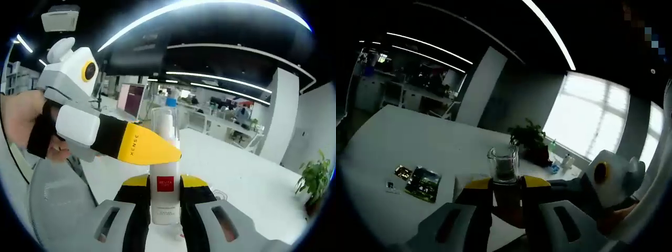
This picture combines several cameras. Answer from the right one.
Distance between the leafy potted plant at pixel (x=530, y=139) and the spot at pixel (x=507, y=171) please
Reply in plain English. The real-world distance between the leafy potted plant at pixel (x=530, y=139) and the spot at pixel (x=507, y=171) is approximately 0.91 m.
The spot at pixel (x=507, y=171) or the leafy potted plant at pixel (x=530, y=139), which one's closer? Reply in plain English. Between the spot at pixel (x=507, y=171) and the leafy potted plant at pixel (x=530, y=139), the nearer to the camera turns out to be the spot at pixel (x=507, y=171).
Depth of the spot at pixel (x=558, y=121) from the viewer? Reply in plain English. The distance from the camera to the spot at pixel (x=558, y=121) is 2.35 m.
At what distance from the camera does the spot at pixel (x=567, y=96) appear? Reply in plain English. Relative to the camera, the spot at pixel (x=567, y=96) sits at a depth of 2.28 m.
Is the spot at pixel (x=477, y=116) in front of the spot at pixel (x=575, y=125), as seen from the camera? no
